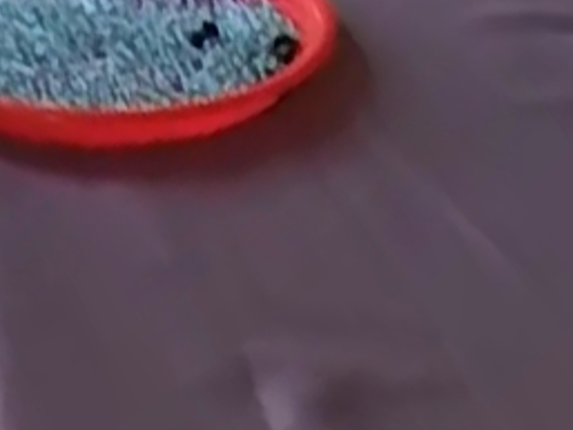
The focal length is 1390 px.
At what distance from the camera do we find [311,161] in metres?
0.70

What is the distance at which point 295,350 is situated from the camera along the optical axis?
1.873 ft

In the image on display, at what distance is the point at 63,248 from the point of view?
0.60 metres

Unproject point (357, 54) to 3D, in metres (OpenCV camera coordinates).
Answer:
(0.038, -0.086, 0.758)

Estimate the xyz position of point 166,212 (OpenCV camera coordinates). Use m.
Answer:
(-0.055, -0.001, 0.637)

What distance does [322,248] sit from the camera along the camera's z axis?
0.64 meters

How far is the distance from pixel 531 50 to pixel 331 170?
15.6 cm

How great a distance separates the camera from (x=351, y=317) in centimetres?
59.2

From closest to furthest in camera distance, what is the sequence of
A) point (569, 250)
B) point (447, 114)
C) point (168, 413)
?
point (168, 413) < point (569, 250) < point (447, 114)

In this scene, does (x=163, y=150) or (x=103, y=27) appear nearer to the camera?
(x=163, y=150)

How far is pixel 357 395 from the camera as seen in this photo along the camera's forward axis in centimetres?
55.2

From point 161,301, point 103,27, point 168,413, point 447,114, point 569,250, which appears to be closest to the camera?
point 168,413

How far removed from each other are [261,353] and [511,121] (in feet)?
0.74

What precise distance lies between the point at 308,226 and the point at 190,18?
0.684ft

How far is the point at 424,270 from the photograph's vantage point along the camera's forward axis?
639mm

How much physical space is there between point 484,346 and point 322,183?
129 millimetres

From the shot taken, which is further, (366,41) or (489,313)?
(366,41)

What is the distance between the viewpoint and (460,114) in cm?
72.4

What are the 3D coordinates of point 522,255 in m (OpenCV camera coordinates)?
(0.108, 0.019, 0.653)

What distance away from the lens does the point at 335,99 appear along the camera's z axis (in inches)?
28.72

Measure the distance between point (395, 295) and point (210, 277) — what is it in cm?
8.2

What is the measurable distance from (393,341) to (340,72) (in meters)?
0.20

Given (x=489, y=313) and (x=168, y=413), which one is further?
(x=489, y=313)
